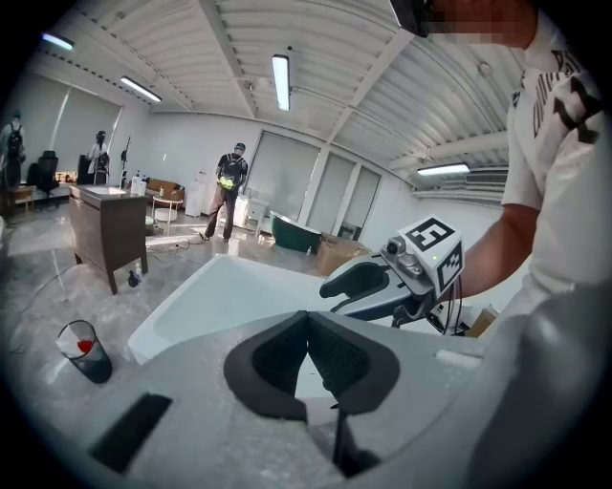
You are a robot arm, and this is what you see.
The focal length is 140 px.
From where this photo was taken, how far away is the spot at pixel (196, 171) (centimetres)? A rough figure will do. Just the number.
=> 308
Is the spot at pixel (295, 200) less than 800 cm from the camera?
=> yes
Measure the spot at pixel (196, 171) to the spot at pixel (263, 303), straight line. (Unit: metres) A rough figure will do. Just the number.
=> 4.15
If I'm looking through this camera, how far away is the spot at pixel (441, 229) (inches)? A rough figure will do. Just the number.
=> 6
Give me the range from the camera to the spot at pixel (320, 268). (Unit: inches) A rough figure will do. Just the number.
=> 102
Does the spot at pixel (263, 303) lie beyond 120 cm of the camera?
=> no
